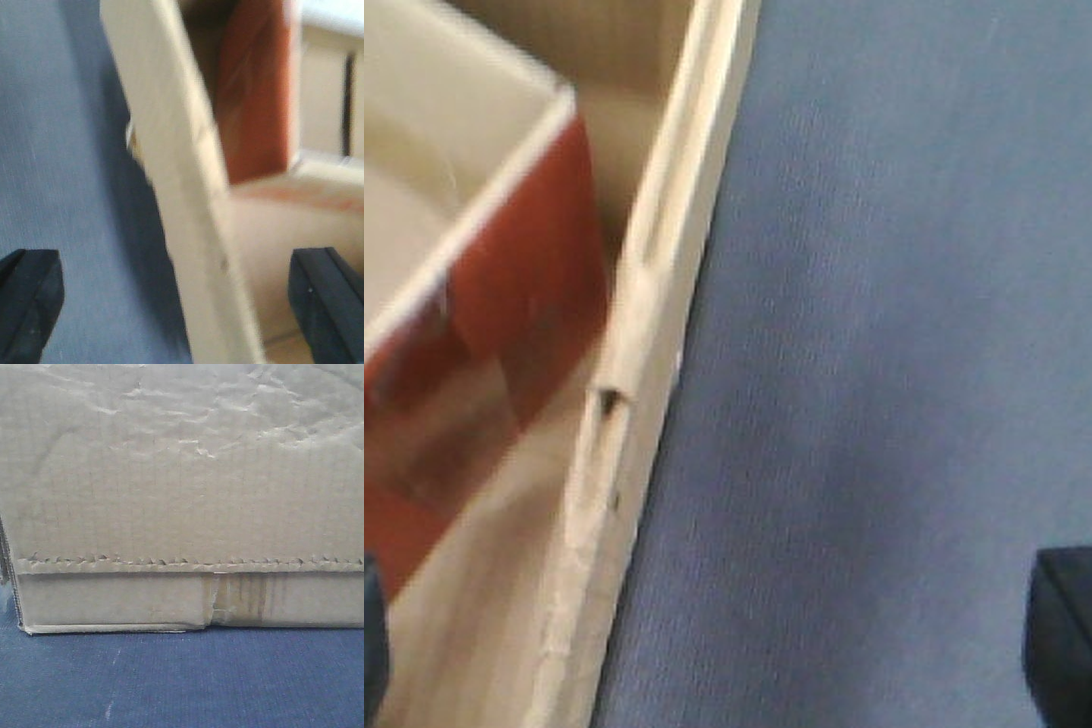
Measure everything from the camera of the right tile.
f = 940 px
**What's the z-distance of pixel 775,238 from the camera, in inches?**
Estimated at 15.1 in.

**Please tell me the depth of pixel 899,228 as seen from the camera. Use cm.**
It's about 38.8 cm away.

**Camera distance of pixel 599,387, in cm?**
Roughly 14.2 cm from the viewpoint.

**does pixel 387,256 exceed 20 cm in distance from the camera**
Yes

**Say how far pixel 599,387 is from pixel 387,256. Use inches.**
Looks like 8.5 in.

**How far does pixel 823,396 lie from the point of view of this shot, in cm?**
About 36.6 cm.

